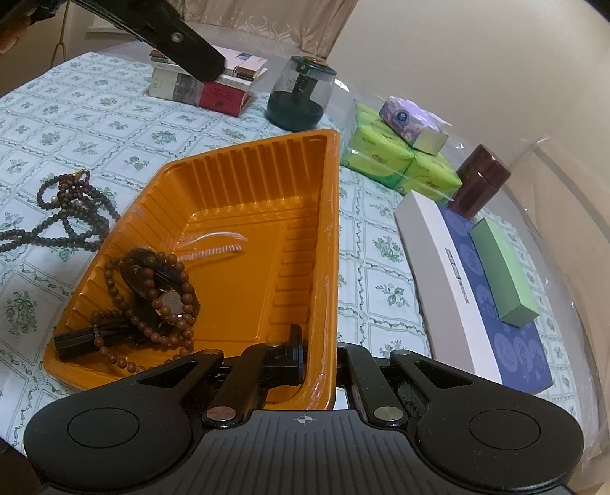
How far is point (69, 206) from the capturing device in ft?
0.801

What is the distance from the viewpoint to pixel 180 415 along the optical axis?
0.174ft

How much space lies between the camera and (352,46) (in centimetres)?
102.1

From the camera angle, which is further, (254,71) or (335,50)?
(335,50)

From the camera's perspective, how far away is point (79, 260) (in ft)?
0.732

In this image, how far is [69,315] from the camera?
0.466ft

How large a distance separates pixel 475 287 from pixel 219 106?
0.576 metres

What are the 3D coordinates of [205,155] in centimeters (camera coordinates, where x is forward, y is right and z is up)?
(28.1, -10.7, 11.8)

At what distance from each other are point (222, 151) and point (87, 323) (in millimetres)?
213

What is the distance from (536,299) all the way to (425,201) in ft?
1.642

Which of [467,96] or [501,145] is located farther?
[501,145]

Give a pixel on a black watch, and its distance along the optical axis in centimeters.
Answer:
[171, 300], 18.8 centimeters

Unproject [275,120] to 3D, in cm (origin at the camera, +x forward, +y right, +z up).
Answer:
(54.3, -6.0, 30.1)

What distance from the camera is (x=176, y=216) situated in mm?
289

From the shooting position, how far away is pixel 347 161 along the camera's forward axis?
523 mm

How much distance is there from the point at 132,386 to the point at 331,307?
78 mm

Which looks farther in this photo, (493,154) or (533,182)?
(533,182)

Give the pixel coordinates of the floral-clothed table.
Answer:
[76,122]

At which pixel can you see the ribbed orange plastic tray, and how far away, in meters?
(244,213), 0.297 meters

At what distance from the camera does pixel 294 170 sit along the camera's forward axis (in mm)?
281
